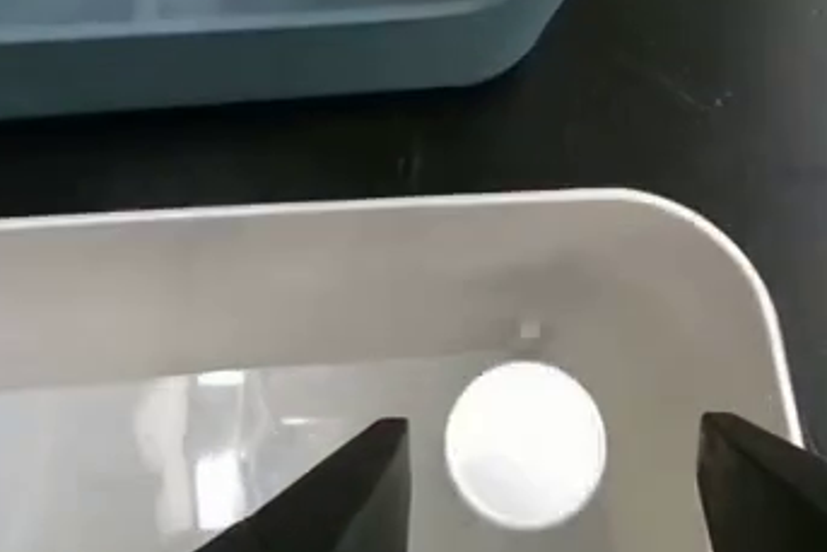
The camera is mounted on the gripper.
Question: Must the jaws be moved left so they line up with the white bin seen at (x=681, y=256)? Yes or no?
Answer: no

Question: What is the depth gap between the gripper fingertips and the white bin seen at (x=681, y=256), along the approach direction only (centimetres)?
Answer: 2.7

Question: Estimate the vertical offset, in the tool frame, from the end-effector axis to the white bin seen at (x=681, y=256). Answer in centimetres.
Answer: up: 2.0

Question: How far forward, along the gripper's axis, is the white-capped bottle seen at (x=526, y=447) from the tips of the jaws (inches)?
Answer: 0.6

